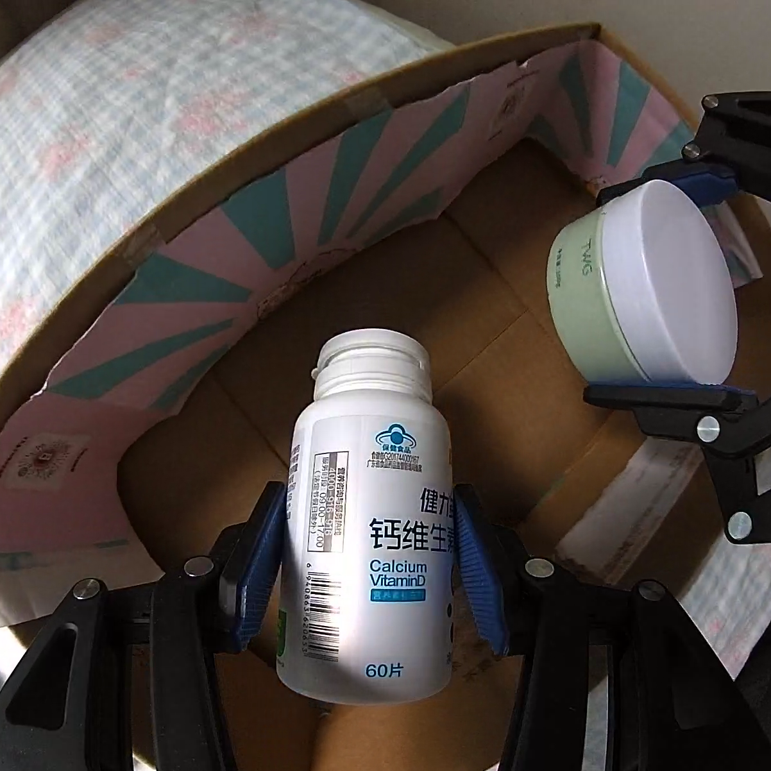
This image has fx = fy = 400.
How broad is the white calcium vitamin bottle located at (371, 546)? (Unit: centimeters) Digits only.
4.4
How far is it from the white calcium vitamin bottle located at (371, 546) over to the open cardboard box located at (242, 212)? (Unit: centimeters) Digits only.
8.9
